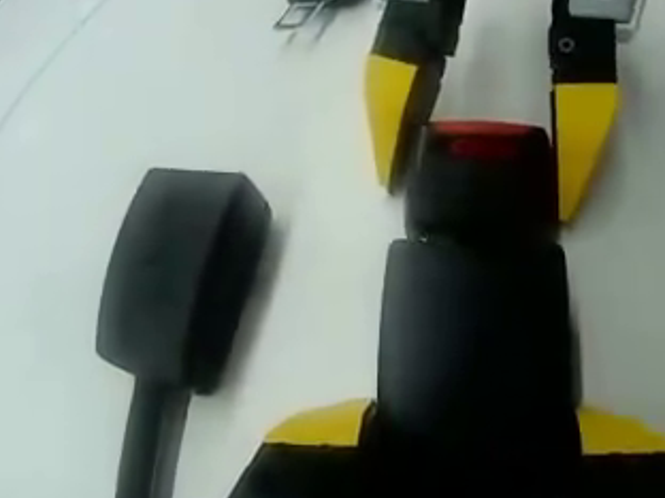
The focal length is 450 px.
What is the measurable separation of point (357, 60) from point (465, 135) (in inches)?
4.45

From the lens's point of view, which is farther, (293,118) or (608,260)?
(293,118)

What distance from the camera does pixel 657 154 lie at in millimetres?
153

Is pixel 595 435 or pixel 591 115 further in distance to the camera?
pixel 591 115

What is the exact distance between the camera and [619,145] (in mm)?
160

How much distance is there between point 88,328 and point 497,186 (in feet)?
0.562

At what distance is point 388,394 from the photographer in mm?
106

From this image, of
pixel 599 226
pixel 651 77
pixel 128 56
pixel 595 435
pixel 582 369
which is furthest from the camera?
pixel 128 56

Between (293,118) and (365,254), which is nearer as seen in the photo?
(365,254)

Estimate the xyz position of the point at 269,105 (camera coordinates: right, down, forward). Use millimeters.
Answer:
(-34, -69, 217)

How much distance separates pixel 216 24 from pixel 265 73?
0.284 feet

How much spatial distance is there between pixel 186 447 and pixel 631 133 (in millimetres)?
218

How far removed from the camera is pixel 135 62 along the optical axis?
10.93 inches

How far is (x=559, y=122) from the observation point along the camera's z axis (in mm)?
132

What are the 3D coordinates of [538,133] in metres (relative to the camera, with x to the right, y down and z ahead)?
(0.065, -0.037, 0.131)

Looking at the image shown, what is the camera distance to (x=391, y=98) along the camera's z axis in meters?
0.161

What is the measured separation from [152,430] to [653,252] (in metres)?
0.189

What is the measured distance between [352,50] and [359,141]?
0.071m

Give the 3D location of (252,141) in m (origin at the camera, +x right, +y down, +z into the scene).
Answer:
(-0.038, -0.048, 0.205)

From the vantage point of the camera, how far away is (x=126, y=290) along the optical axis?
145 mm

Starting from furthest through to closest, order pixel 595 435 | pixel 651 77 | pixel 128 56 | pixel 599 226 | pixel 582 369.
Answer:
pixel 128 56, pixel 651 77, pixel 599 226, pixel 582 369, pixel 595 435

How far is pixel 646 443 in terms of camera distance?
74mm

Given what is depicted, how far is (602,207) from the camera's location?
0.484 feet
